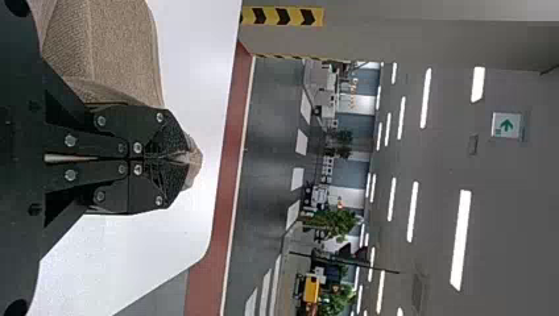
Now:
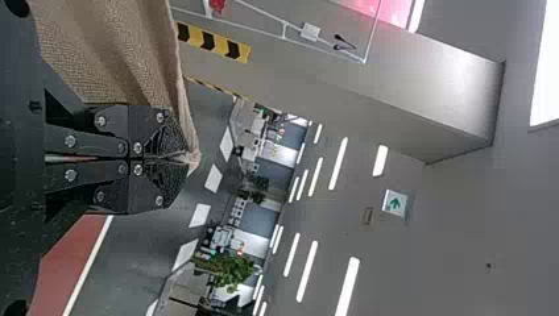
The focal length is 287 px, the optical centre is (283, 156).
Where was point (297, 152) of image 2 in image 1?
[374, 97]
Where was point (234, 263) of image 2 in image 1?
[336, 217]
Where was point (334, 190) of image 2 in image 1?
[426, 127]
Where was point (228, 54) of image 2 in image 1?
[304, 22]
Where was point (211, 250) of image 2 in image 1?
[313, 208]
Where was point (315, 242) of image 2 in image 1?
[416, 183]
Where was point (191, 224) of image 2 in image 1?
[293, 187]
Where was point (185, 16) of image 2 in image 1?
[257, 0]
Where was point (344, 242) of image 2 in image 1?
[450, 177]
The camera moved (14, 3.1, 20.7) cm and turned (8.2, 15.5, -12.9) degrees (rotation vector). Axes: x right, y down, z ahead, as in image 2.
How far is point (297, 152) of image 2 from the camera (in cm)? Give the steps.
In image 1: (374, 97)
Lens distortion: small
Without the rotation = (374, 97) rotated by (-8.2, -15.5, 12.9) degrees = (299, 153)
Shift in x = 299 - 297 = 2 px, too small to triangulate
Depth by eye: about 1475.3 cm
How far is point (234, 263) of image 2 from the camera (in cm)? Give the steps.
In image 1: (336, 217)
Lens distortion: small
Without the rotation = (336, 217) rotated by (-8.2, -15.5, 12.9) degrees = (239, 263)
Shift in x = 239 - 234 = 5 px, too small to triangulate
Depth by eye: about 859.4 cm
